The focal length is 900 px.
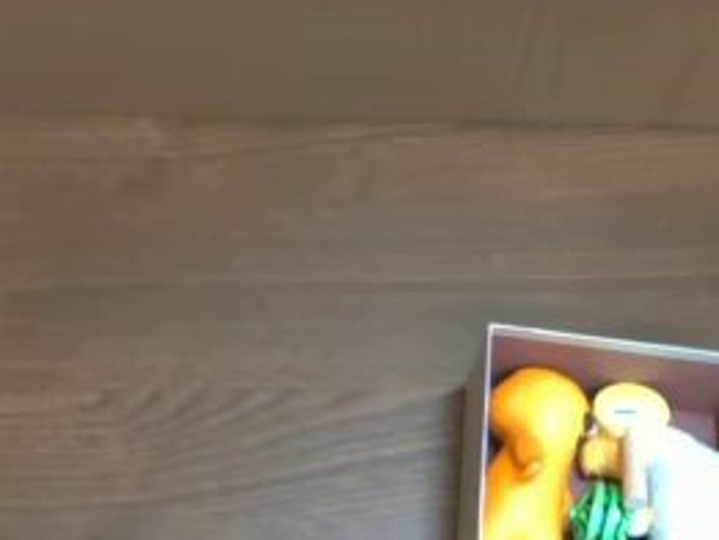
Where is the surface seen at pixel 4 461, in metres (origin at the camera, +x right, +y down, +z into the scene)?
(-0.237, 0.128, 0.599)

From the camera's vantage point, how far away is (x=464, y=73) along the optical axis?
73.8cm

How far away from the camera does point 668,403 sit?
0.638 metres

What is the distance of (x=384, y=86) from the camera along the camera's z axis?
75.1cm

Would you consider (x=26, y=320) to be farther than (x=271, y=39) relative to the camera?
No

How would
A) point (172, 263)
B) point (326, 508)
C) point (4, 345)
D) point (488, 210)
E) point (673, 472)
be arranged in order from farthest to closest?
point (488, 210) > point (172, 263) > point (4, 345) > point (326, 508) > point (673, 472)

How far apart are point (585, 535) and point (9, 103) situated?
562 mm

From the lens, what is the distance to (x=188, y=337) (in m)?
0.659

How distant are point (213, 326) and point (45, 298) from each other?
0.125 m

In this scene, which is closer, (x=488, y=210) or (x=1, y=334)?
(x=1, y=334)

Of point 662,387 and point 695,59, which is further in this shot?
point 695,59

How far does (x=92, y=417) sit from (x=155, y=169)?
219 millimetres

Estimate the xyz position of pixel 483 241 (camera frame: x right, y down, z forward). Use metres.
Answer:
(0.101, -0.023, 0.722)

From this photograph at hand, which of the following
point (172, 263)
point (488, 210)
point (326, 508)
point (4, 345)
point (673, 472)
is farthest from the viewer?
point (488, 210)

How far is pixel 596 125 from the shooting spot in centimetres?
79.6

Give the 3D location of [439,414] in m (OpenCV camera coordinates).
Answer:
(0.058, 0.104, 0.637)

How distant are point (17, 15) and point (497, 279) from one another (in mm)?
407

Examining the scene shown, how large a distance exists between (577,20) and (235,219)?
0.306 m

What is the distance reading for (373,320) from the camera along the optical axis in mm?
676

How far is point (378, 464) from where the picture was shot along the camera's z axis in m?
0.614

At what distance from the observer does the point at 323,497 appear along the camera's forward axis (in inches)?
23.58

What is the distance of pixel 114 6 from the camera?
672 mm

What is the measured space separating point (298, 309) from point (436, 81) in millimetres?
226
